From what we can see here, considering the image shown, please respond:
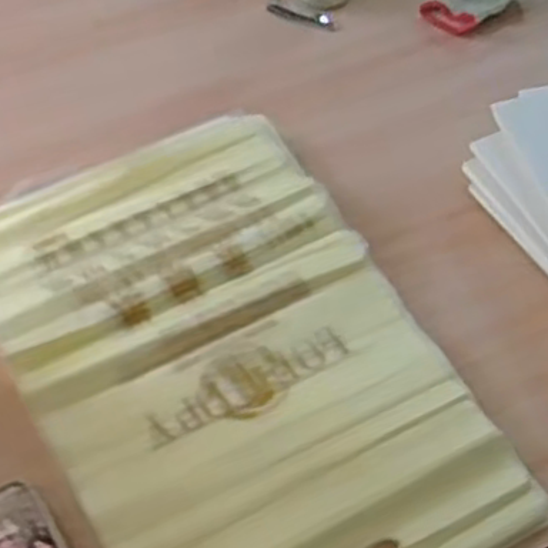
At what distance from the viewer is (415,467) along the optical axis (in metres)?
0.630

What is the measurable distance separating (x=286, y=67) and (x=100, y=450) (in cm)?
45.6

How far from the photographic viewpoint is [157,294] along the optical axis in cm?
73.8

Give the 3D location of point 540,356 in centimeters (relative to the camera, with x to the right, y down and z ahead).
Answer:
(21.7, 6.6, 71.2)

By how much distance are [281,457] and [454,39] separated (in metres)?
0.514

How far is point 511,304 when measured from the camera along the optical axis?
0.744m

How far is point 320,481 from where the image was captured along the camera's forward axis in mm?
639

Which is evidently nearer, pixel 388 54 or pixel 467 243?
pixel 467 243

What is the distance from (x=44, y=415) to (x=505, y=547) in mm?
354

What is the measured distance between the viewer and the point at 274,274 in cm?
74.6

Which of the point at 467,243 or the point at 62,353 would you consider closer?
the point at 62,353

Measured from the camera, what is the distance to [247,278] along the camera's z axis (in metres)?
0.747

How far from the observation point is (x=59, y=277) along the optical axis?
0.755 metres

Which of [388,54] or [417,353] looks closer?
[417,353]

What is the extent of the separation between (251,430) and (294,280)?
13.4 cm

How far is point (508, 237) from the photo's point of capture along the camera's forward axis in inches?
30.78

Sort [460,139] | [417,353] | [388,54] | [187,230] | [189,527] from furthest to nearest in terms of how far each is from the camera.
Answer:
[388,54]
[460,139]
[187,230]
[417,353]
[189,527]

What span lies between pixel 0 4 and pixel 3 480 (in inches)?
22.09

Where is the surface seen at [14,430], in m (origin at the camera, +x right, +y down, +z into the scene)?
(-0.196, 0.121, 0.706)

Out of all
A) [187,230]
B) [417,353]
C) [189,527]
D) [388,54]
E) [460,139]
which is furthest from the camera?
[388,54]

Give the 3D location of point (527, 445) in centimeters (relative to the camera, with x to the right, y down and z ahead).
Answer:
(19.9, 13.4, 67.8)

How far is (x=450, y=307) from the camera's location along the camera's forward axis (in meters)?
0.764

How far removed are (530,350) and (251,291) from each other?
0.762ft
